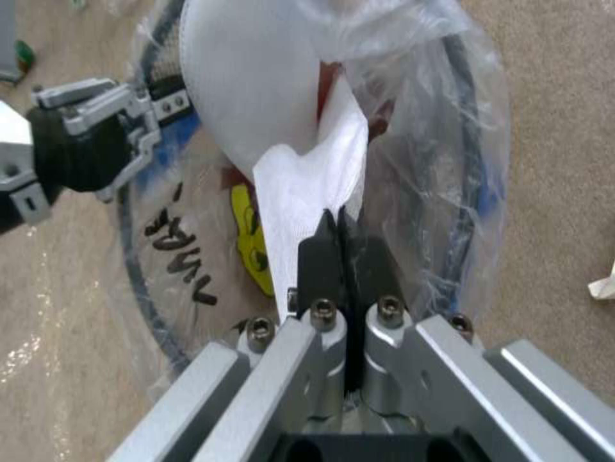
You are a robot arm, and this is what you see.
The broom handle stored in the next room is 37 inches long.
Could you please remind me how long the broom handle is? 37 inches
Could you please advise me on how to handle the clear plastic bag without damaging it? Hold it gently and keep it away from sharp edges, as thin plastic can tear easily.
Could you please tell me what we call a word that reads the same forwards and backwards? A palindrome
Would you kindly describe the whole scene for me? The camera looks down into a round bin lined with a clear plastic bag, standing on a beige, speckled floor. Inside are soft white material, something yellow and some reddish-brown items, and dark handwriting is visible on the left side. Metal gripper fingers reach in from the bottom, and another black and silver mechanism is at the left.
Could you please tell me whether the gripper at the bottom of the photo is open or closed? It is closed, with its black fingertips together at the white material.
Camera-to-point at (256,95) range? 243 millimetres
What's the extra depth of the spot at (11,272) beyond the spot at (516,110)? 177 millimetres
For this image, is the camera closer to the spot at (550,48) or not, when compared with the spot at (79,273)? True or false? True
